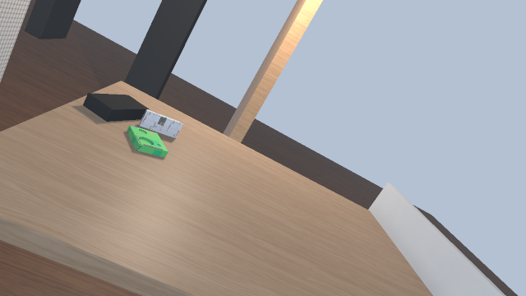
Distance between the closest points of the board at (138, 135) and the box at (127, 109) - 4 cm
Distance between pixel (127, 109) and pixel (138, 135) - 10 cm
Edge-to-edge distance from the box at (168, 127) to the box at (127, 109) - 2 cm
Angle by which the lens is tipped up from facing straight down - 76 deg
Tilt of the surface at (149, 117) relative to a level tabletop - 89 deg
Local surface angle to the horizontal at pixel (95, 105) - 90 deg
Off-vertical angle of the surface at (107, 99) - 90 deg
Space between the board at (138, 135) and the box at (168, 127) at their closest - 5 cm
